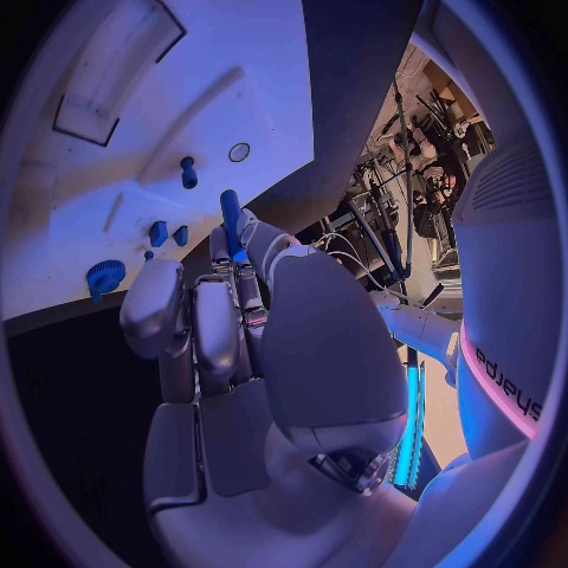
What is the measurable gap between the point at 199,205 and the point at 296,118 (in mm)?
138

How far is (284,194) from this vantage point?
29.2 cm

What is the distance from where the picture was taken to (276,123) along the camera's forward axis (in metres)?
0.127

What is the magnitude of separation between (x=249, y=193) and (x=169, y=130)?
0.483 feet

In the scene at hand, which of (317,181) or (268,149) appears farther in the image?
(317,181)

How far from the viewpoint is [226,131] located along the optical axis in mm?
106

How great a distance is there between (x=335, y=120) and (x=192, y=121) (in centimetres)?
16.6

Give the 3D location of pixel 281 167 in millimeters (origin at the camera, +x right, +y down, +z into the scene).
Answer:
(3, -129, 200)

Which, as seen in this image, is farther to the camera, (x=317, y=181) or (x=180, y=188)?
(x=317, y=181)

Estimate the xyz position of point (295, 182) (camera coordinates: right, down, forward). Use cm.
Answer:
(2.9, -14.5, 26.6)

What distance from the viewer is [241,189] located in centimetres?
20.0

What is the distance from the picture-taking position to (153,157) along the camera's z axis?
0.087 m

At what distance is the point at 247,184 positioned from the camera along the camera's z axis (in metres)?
0.195

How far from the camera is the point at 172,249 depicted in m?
0.222

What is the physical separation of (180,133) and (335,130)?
0.190 meters

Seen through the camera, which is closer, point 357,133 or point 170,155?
point 170,155

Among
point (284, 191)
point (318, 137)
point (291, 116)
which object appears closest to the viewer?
point (291, 116)

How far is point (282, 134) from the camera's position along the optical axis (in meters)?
0.144

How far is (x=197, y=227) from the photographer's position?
219 millimetres

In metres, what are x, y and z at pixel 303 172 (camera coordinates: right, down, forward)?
(0.041, -0.151, 0.244)

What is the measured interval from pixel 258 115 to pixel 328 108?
3.38 inches

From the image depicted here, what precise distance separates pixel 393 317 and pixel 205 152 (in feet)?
1.624

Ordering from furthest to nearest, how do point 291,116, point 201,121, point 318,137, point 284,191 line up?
1. point 284,191
2. point 318,137
3. point 291,116
4. point 201,121
